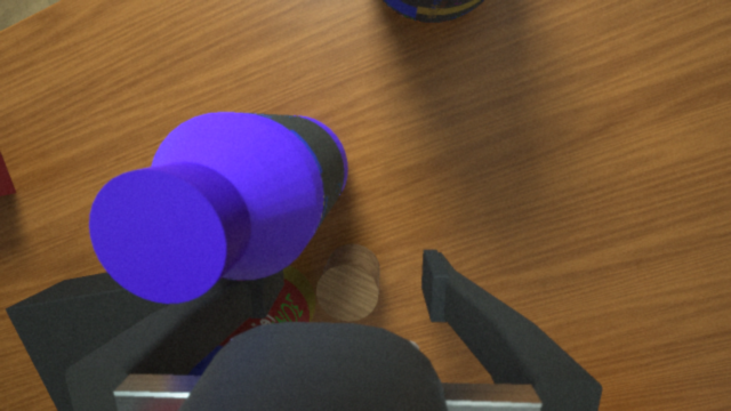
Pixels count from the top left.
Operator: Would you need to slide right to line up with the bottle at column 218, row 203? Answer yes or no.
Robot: No
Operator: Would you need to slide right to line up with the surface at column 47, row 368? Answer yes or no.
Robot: No
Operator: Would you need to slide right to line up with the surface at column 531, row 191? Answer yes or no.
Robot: Yes
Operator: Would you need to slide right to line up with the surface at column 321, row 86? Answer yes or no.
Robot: No
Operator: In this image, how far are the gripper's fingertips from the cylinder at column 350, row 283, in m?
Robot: 0.011 m
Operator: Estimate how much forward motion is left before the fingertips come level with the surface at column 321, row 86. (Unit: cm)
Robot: 3.2 cm
